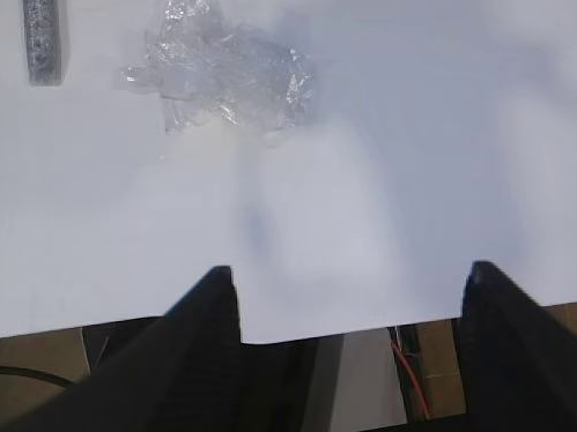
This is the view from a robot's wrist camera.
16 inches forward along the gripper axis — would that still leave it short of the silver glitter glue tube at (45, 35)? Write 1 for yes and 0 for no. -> 0
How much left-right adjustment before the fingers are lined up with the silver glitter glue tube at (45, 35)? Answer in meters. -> 0.155 meters left
